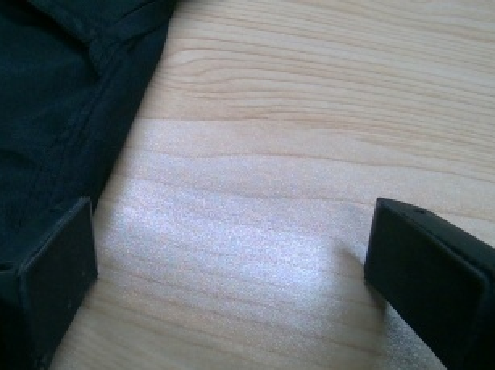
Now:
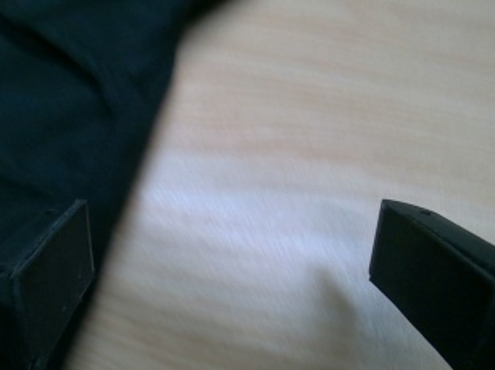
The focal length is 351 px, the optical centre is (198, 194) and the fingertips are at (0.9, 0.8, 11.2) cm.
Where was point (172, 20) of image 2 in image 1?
out of view
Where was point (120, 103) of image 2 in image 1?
[108, 69]
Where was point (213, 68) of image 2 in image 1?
[205, 35]
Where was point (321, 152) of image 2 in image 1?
[317, 121]
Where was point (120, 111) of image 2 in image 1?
[107, 76]
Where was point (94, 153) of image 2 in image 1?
[80, 118]
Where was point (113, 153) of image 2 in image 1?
[99, 117]
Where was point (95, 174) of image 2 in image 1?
[81, 138]
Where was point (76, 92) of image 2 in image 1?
[63, 58]
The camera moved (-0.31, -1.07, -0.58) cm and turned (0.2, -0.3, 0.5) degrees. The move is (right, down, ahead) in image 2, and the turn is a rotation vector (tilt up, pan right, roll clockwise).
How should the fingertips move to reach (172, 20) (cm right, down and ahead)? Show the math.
Match in image 1: out of view, so can't triangulate
Estimated depth ≈ 14.7 cm
Right of the camera = (x - centre x) × depth / focal length = (172 - 198) × 14.7 / 351 = -1.1 cm
Down from the camera = (y - centre y) × depth / focal length = (20 - 194) × 14.7 / 351 = -7.3 cm
From the fingertips = (right, down, depth) - fingertips = (-1.1, -7.3, 14.7) - (0.9, 0.8, 11.2) = (-2.0, -8.1, 3.5) cm
Would the fingertips close on that exact spot? no
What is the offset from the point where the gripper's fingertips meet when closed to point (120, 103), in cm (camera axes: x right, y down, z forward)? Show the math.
Match in image 1: (108, 69)
Lens distortion: small
With the camera's turn undone = (108, 69) rotated by (-0.2, 0.3, -0.5) degrees = (109, 71)
Shift in y = 71 - 103 = -32 px
Pixels from centre = 71 - 194 = -123 px
Depth = (focal length × move down - pixels from centre × move ahead) / shift = (351 × (-1.07) - (-123) × (-0.58)) / (-32) = (-375.57 - 71.34) / (-32) = -446.91 / (-32) = 14.0 cm
Right of the camera = (x - centre x) × depth / focal length = (120 - 198) × 14.0 / 351 = -3.1 cm
Down from the camera = (y - centre y) × depth / focal length = (103 - 194) × 14.0 / 351 = -3.6 cm
From the fingertips = (right, down, depth) - fingertips = (-3.1, -3.6, 14.0) - (0.9, 0.8, 11.2) = (-4.0, -4.4, 2.8) cm
Would the fingertips close on that exact spot? no
